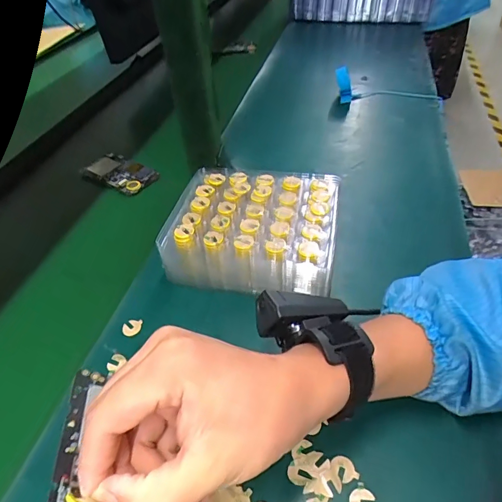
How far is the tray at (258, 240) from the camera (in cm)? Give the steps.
Edges: (157, 236), (335, 236)
Physical size ≈ 19.9 cm
Size in pixels = 335 - 157 = 178 px
Focal length ≈ 390 px
Depth = focal length × physical size / size in pixels = 390 × 19.9 / 178 = 43.6 cm
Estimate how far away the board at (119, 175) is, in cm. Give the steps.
Edges: (81, 172), (158, 178)
Physical size ≈ 12.0 cm
Size in pixels = √((158 - 81)² + (178 - 172)²) = 77 px
Depth = focal length × physical size / size in pixels = 390 × 12.0 / 77 = 60.8 cm
